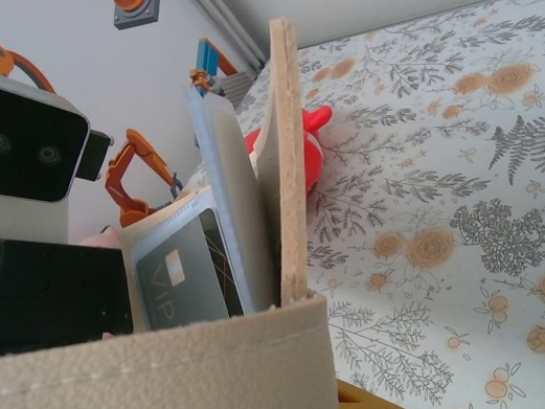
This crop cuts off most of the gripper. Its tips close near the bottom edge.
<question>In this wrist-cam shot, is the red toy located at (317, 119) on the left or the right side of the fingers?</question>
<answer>Right.</answer>
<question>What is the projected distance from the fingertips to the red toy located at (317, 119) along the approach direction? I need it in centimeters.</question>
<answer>42.4 centimeters.</answer>
